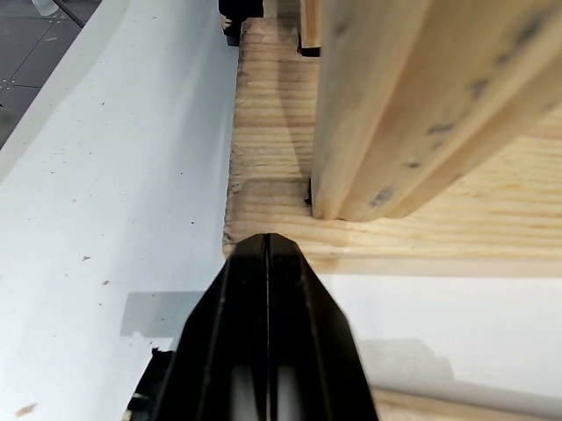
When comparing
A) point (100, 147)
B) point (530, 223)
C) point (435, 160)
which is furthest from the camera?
point (100, 147)

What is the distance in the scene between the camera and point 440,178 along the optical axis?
0.077 metres

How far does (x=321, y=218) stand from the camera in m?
0.102

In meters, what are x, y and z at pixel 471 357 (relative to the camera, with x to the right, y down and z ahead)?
(0.076, 0.051, 0.103)

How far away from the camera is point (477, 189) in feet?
0.348

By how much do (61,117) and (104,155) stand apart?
0.043 m

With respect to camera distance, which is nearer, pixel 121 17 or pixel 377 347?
pixel 377 347

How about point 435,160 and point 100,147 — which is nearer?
point 435,160

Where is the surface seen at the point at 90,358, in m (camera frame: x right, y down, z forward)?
(-0.070, 0.050, 0.100)

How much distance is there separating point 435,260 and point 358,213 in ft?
0.114

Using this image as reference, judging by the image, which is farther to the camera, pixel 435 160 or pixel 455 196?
pixel 455 196

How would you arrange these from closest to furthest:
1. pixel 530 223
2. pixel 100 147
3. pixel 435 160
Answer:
pixel 435 160 → pixel 530 223 → pixel 100 147

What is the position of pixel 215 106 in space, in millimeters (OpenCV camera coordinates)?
(-36, -70, 157)

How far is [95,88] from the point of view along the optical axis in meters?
0.164

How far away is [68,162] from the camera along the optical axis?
140mm

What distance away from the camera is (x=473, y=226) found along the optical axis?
100mm

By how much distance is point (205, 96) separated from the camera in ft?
0.527

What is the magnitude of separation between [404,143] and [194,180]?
10.2 cm

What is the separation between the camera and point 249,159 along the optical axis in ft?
0.374

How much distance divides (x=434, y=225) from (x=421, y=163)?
0.142ft

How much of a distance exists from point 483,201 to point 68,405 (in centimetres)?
17.2

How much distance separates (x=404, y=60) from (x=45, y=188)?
0.164 m

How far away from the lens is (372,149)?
2.48 inches
